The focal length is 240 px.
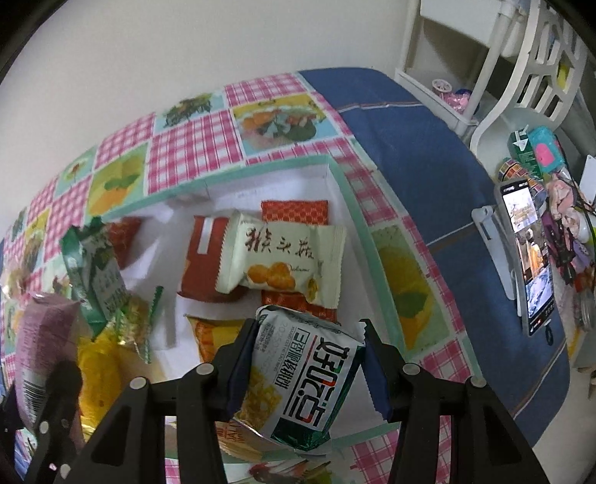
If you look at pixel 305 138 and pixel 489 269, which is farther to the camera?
pixel 305 138

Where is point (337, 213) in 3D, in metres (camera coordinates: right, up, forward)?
(0.036, 0.026, 0.212)

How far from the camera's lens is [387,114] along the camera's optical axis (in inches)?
11.73

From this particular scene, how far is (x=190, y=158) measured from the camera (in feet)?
0.839

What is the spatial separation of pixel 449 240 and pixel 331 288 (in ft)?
0.465

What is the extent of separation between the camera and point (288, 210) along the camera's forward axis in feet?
0.687

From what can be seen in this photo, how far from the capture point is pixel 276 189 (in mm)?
227

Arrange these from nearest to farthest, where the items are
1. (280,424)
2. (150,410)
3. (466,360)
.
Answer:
(150,410), (280,424), (466,360)

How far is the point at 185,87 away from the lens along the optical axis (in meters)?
0.312

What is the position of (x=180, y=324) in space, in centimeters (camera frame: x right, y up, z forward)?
(-9.8, -6.7, 17.1)

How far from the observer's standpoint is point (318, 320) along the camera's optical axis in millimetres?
108

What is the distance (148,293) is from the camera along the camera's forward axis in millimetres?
184

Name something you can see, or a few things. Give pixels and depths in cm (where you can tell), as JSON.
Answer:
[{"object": "white-and-green snack packet", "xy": [300, 375], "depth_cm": 8.8}, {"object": "pink packet", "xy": [38, 343]}, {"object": "green packet", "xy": [95, 275]}, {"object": "propped phone", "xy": [528, 256]}, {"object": "white shelf", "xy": [474, 67]}, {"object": "cream packet", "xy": [282, 260], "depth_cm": 15.7}]

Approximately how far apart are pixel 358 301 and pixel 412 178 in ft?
0.514

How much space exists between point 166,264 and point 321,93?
31.8cm

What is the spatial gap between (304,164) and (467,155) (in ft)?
0.823

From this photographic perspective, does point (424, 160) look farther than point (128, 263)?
Yes

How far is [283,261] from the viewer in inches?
6.19
